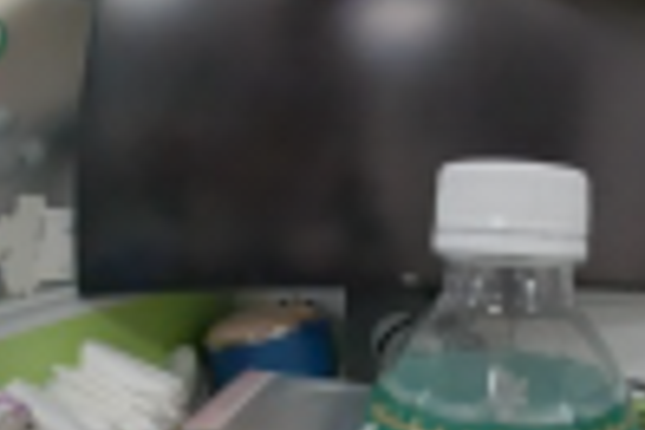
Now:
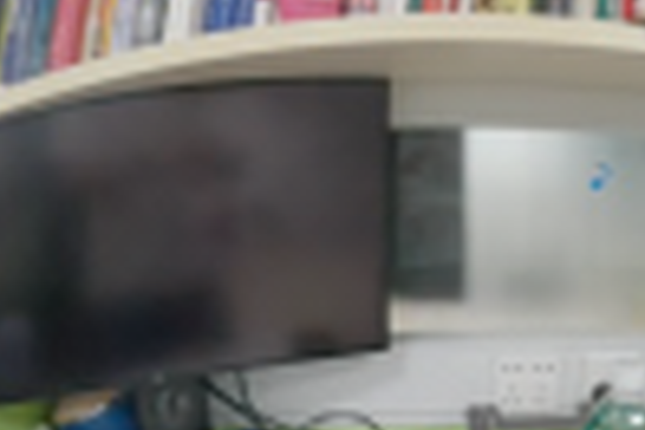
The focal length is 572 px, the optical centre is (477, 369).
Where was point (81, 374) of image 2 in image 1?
[282, 259]
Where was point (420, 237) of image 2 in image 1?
out of view
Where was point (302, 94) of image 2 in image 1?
out of view
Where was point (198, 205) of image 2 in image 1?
[504, 52]
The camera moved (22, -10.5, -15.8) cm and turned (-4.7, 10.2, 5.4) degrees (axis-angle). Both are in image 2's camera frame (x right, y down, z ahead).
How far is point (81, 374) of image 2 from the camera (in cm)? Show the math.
Match in image 1: (282, 259)
Lens distortion: too large to triangulate
Depth ~ 53.0 cm
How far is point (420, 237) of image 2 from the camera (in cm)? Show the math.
Match in image 1: out of view, so can't triangulate
Depth ~ 70.5 cm
